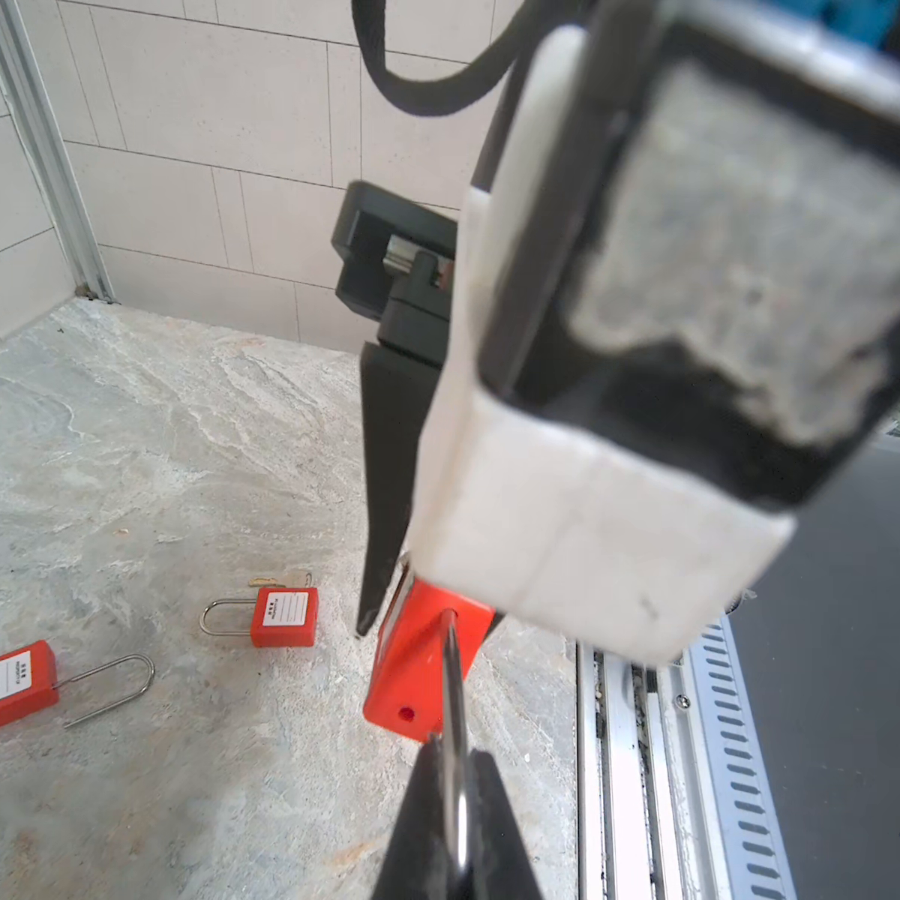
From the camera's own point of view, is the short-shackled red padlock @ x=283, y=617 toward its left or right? Left.
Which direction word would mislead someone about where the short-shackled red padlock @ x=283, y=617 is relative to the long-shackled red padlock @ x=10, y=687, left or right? Left.
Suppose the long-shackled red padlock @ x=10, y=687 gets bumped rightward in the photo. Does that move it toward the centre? Yes.
